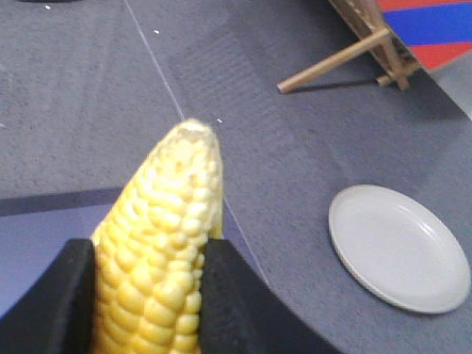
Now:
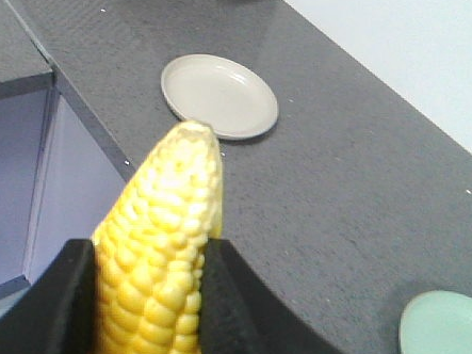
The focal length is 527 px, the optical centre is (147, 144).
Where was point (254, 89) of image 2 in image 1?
[439, 241]
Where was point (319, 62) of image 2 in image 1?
out of view
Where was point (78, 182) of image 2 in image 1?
hidden
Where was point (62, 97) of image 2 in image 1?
hidden
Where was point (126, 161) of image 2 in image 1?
hidden
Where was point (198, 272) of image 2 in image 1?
moved
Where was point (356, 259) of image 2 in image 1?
out of view
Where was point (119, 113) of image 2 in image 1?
[275, 246]
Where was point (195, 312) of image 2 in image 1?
moved
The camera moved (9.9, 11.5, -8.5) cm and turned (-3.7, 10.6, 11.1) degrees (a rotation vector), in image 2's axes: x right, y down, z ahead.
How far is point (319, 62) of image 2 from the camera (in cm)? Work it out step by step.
Same point in image 1: out of view, so can't triangulate
Depth ≈ 103.8 cm
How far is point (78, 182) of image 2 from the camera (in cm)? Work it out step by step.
Same point in image 1: hidden, so can't triangulate
Depth ≈ 91.2 cm
